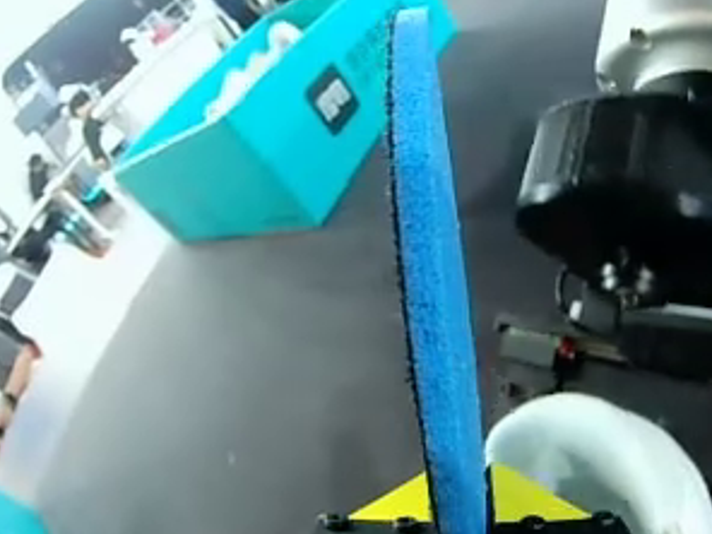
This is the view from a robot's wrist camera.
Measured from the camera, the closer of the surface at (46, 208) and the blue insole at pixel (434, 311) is the blue insole at pixel (434, 311).
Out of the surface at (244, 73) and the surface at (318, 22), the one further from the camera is the surface at (244, 73).
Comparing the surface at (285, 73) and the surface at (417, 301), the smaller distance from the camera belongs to the surface at (417, 301).
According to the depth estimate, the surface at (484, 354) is 27.4 cm from the camera.
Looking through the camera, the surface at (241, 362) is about 40.8 cm away.
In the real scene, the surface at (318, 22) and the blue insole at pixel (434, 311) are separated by 45.4 cm, point to point.
